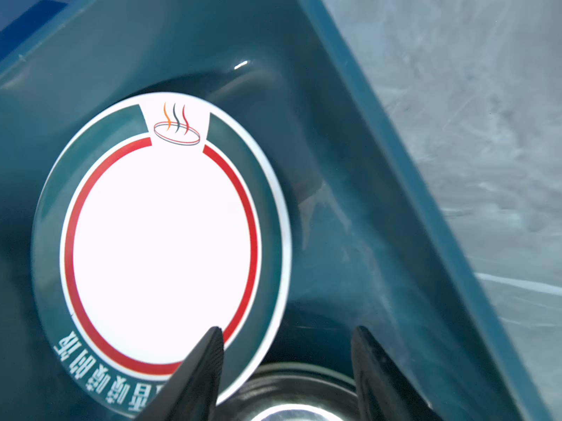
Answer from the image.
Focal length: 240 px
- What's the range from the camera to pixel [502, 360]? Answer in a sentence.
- Looking through the camera, pixel [502, 360] is about 7.3 cm away.
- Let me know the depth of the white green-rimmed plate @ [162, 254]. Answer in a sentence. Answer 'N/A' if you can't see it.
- The camera is separated from the white green-rimmed plate @ [162, 254] by 16.2 cm.
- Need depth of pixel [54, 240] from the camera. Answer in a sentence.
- The z-distance from the camera to pixel [54, 240] is 17.0 cm.
